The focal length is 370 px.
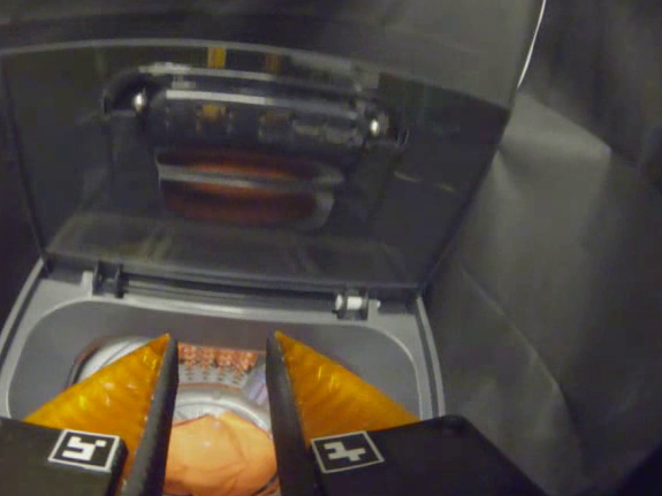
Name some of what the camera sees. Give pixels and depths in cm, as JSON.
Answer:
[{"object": "grey top-loading washing machine", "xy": [37, 351], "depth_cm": 21.5}]

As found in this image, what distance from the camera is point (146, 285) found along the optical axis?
0.917 feet

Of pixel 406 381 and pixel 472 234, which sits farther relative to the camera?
pixel 472 234

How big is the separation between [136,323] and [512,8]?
73.5 cm

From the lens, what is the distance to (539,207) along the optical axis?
552mm

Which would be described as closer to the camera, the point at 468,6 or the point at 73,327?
the point at 73,327

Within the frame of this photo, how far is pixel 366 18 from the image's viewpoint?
0.430m

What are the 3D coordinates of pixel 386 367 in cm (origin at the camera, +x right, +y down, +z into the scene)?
(5.4, 12.2, 31.2)

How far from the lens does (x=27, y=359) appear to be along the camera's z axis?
202mm

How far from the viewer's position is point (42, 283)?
25.4 centimetres

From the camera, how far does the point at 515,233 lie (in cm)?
59.6

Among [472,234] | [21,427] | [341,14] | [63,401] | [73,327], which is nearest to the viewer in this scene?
[21,427]

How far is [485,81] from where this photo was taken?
1.766ft

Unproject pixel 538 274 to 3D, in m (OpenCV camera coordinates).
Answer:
(0.369, 0.067, 0.571)

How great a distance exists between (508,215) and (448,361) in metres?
0.355

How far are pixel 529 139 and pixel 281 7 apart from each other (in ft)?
1.506

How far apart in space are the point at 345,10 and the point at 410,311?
0.443m

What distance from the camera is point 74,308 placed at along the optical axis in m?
0.245
